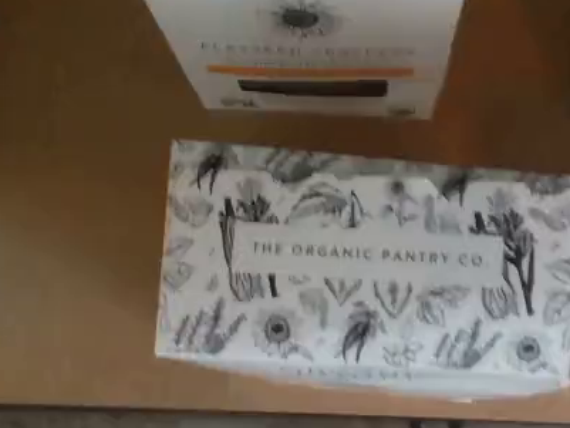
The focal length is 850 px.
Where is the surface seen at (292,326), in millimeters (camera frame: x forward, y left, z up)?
(241, -2, -32)

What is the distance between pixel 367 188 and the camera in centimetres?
24.5

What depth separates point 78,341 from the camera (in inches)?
16.84

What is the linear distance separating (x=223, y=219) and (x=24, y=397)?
8.90 inches

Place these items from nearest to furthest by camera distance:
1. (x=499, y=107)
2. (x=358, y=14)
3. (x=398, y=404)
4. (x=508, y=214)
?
1. (x=508, y=214)
2. (x=358, y=14)
3. (x=398, y=404)
4. (x=499, y=107)

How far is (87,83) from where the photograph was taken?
0.459m

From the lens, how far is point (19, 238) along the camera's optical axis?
441 mm

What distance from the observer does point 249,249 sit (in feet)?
0.807

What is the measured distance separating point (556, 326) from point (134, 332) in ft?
0.809

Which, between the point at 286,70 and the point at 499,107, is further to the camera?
the point at 499,107

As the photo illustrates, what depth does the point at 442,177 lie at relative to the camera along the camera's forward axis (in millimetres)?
245

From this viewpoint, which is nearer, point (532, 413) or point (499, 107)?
point (532, 413)

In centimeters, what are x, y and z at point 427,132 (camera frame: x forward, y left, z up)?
(44.5, -7.4, 4.2)

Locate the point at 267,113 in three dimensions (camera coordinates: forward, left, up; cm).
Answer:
(44.8, 0.9, 5.2)

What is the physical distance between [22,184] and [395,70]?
200 millimetres

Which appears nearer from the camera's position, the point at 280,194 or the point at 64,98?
the point at 280,194

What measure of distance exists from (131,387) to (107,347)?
0.076 ft

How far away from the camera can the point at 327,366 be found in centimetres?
24.4

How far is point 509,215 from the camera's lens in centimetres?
23.8

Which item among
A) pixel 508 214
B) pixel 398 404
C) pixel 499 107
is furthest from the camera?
pixel 499 107

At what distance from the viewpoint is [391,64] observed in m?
0.378

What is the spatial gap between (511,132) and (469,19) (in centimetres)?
6.7

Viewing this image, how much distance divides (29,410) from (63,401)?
0.083 m
